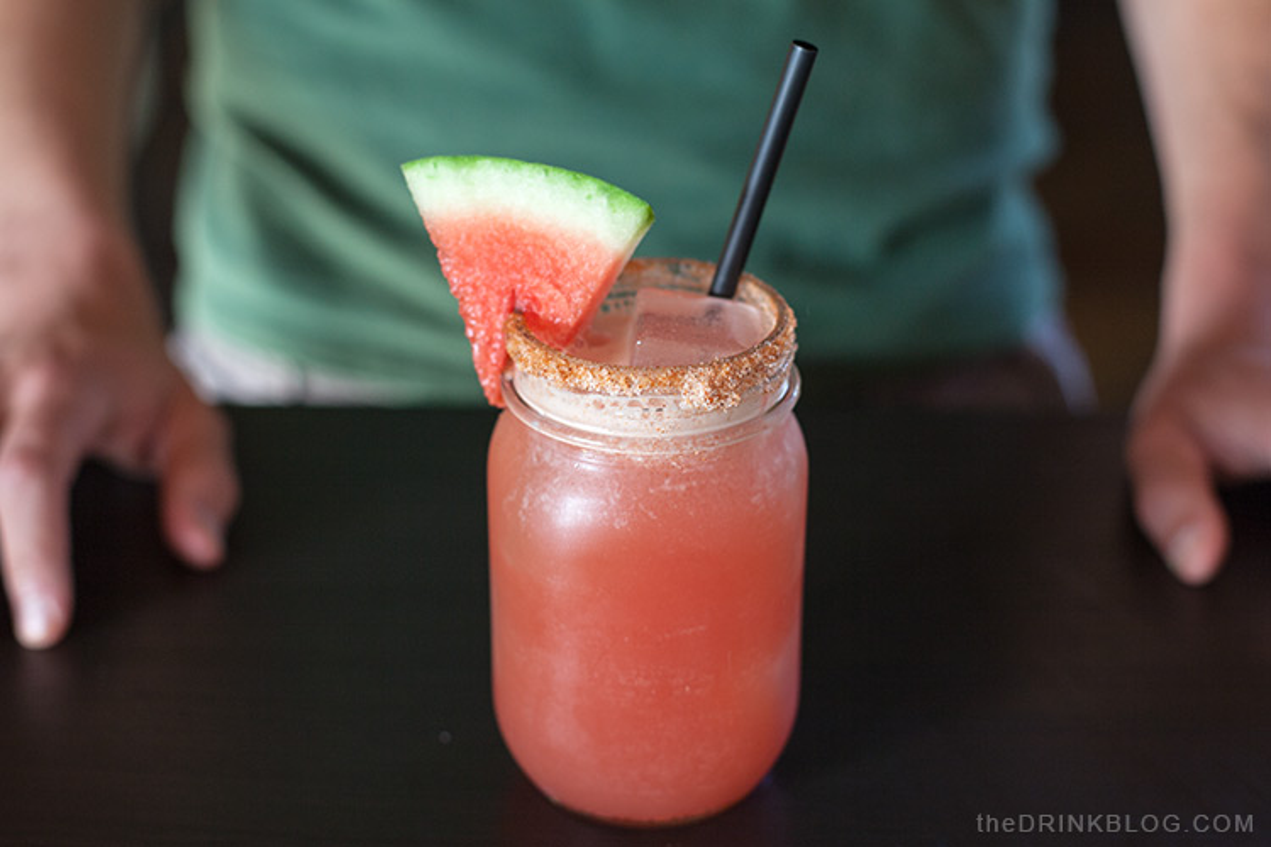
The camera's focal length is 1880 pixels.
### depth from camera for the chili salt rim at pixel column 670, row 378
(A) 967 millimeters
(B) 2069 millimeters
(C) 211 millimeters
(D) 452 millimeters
(D)

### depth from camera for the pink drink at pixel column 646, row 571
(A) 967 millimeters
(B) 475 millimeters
(B)

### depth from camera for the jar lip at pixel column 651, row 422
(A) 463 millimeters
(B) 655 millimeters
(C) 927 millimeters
(A)

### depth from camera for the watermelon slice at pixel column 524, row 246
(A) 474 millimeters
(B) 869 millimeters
(A)

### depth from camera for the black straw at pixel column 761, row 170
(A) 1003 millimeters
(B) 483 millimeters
(B)

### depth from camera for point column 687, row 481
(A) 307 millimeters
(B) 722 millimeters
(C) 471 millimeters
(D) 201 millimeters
(C)

